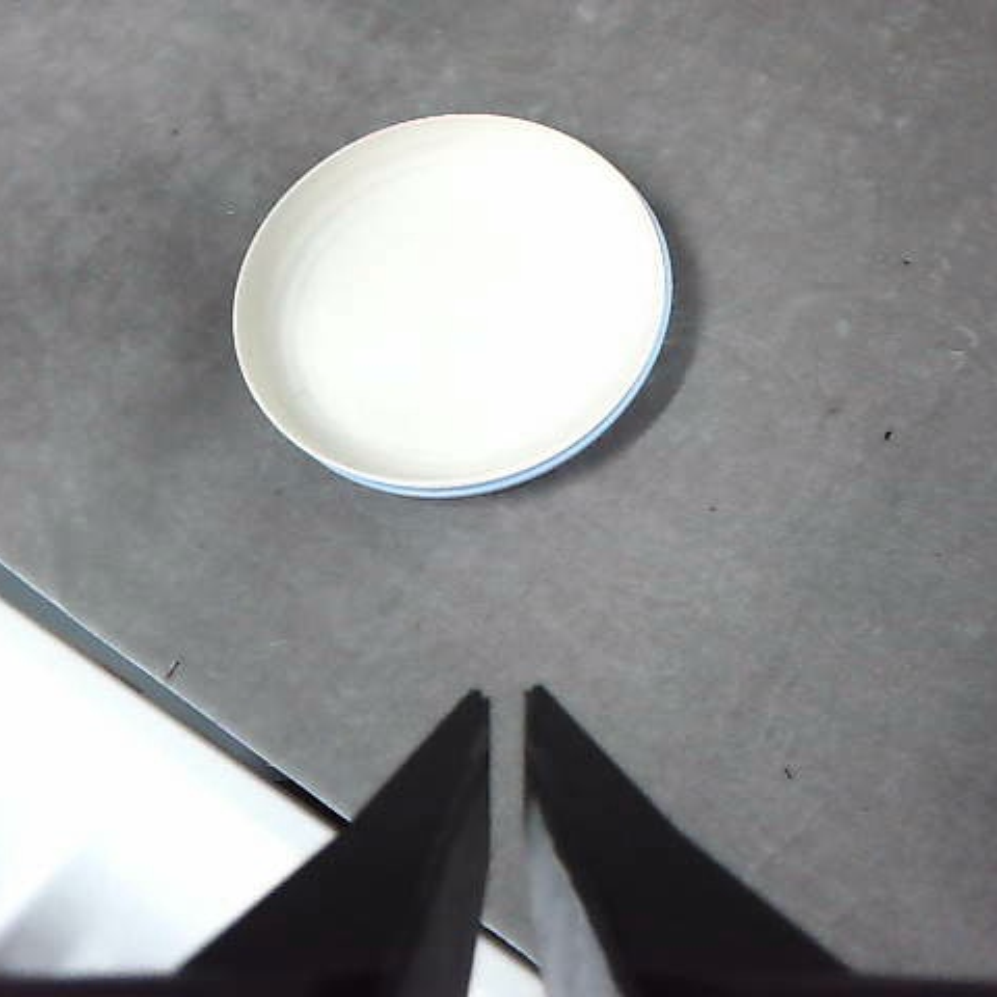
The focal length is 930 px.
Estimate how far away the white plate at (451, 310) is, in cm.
44.7
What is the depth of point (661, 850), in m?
0.082
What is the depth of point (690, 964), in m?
0.066
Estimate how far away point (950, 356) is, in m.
0.406
